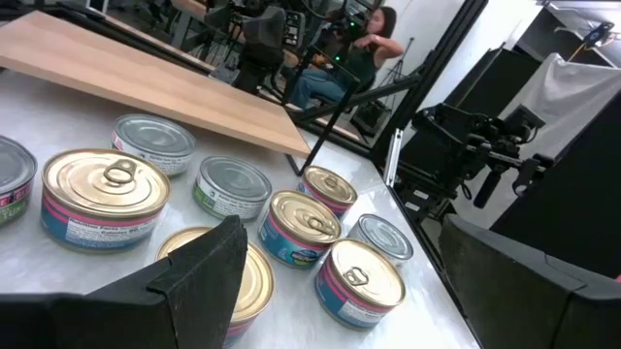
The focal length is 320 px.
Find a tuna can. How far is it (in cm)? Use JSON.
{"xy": [107, 189], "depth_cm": 23.3}
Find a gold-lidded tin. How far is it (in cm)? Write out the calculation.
Position in the image: (322, 184)
Opposite edges: (304, 173), (351, 205)
Size in pixels = √((351 - 304)² + (205 - 173)²) = 57 px
Real size ≈ 7.3 cm
Depth = focal length × real size / size in pixels = 320 × 7.3 / 57 = 41.0 cm
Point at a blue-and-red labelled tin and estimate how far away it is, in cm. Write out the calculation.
Position in the image: (359, 281)
Opposite edges: (328, 256), (385, 314)
Size in pixels = √((385 - 328)² + (314 - 256)²) = 81 px
Real size ≈ 7.4 cm
Depth = focal length × real size / size in pixels = 320 × 7.4 / 81 = 29.2 cm
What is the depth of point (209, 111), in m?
0.424
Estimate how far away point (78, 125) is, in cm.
33.7
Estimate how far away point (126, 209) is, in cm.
22.8
